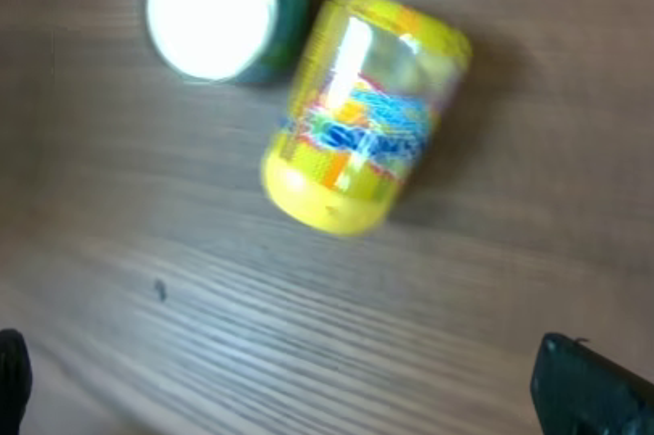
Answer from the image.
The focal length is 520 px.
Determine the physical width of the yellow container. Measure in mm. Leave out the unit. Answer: 57
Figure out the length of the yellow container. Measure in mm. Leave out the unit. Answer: 92
